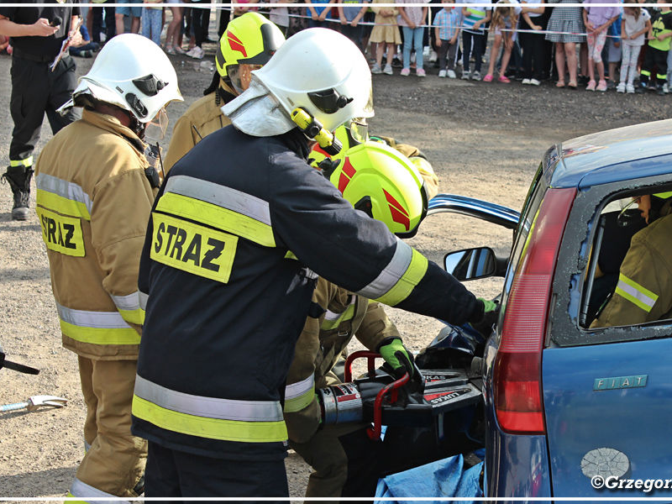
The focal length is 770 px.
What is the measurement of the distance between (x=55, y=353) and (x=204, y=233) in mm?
2927

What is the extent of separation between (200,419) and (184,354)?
20 centimetres

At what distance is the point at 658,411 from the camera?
1.91m

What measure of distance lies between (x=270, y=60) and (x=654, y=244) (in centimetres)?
131

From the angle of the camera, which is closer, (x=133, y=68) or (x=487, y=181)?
(x=133, y=68)

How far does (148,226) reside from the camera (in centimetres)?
250

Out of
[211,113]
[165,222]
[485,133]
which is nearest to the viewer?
[165,222]

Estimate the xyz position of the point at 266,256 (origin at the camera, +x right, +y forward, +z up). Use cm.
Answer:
(-20, 221, -1)

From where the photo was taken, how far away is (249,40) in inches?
162

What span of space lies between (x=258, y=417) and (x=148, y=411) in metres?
0.36

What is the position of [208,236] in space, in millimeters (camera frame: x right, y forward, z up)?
(-365, 2214, 45)

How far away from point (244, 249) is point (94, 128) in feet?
4.18

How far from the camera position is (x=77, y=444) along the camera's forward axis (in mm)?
3858

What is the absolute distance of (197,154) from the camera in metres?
2.30

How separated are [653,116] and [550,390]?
36.7ft

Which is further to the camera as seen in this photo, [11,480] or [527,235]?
[11,480]

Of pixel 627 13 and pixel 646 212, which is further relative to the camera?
pixel 627 13

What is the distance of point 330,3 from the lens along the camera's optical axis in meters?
12.7

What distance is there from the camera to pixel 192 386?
7.46 feet

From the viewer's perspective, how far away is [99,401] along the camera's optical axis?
309cm

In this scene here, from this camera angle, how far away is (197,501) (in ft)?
7.65

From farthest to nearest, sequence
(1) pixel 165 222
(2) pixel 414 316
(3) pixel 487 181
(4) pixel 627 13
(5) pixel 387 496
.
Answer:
(4) pixel 627 13
(3) pixel 487 181
(2) pixel 414 316
(5) pixel 387 496
(1) pixel 165 222

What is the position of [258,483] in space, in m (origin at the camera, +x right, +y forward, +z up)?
(-0.23, 2.31, -0.69)
